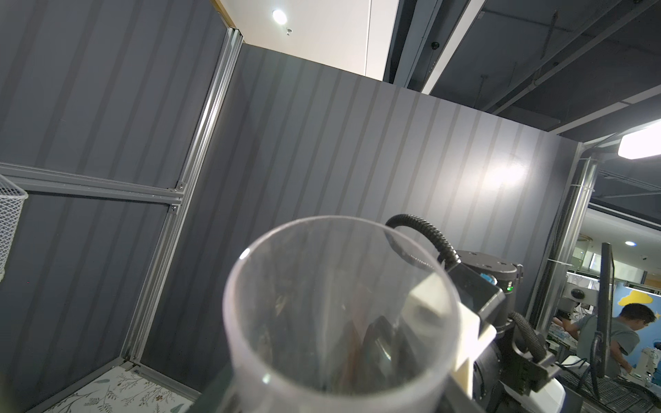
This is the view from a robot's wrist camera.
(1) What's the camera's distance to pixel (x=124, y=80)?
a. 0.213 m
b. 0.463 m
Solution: b. 0.463 m
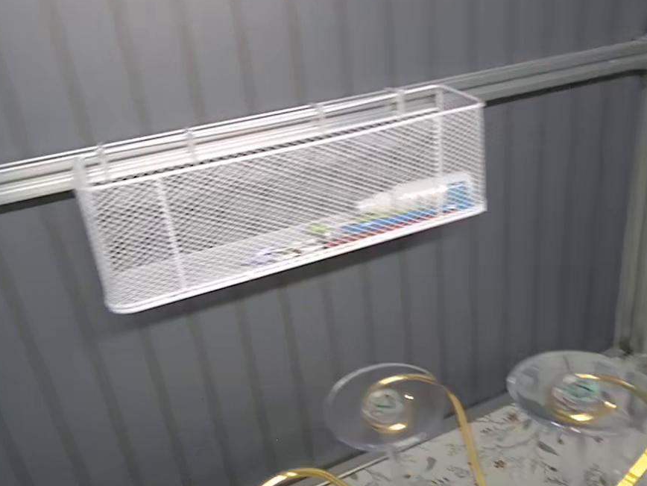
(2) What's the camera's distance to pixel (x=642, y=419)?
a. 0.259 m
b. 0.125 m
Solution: a. 0.259 m
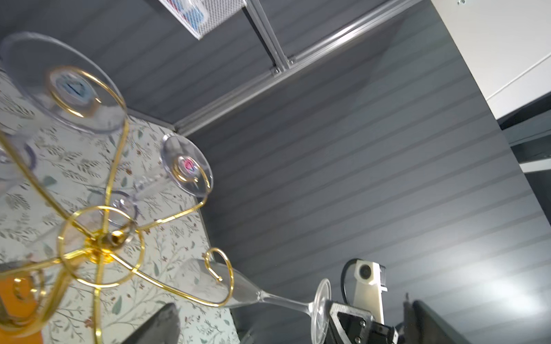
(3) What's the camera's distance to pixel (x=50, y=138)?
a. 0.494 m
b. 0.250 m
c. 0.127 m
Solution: a. 0.494 m
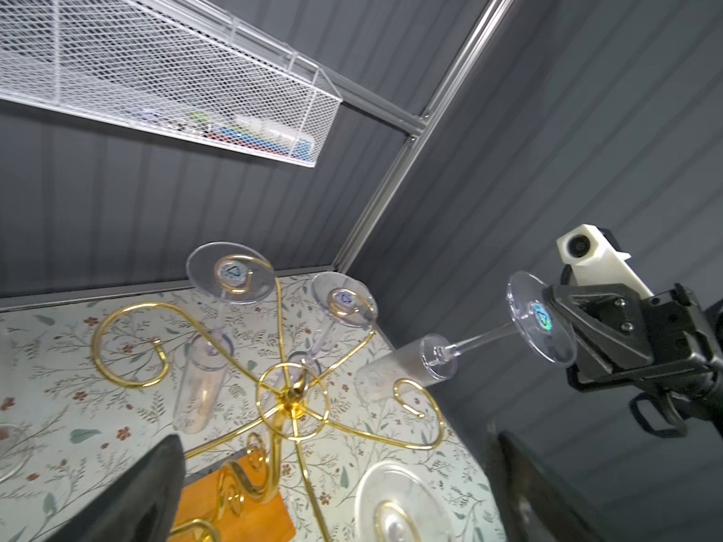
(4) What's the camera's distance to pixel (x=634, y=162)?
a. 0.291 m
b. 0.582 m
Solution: b. 0.582 m
